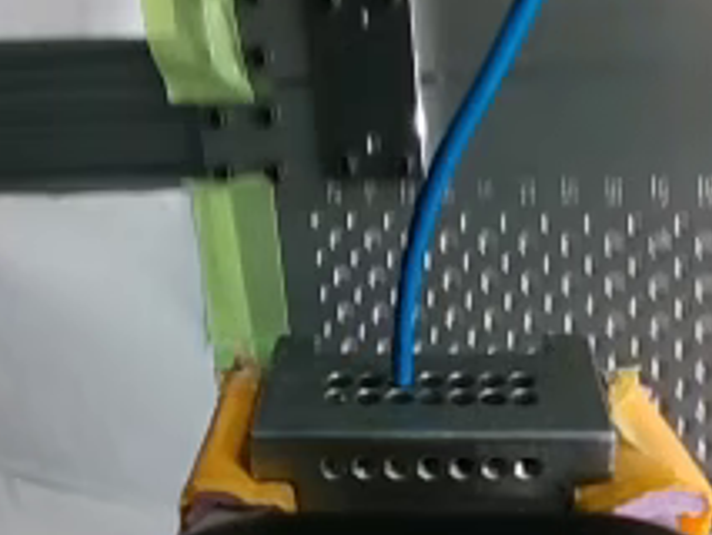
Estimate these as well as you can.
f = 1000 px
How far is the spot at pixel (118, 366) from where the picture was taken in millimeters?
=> Approximately 599 millimetres.
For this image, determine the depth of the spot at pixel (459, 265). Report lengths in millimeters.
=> Roughly 487 millimetres.
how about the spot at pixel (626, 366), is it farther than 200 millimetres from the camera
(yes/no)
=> Yes.
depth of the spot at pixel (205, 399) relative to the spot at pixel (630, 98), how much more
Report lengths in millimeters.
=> It's 148 millimetres farther away.
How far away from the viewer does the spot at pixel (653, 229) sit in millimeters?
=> 443 millimetres.
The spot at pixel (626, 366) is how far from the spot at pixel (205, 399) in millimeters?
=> 242 millimetres or so.
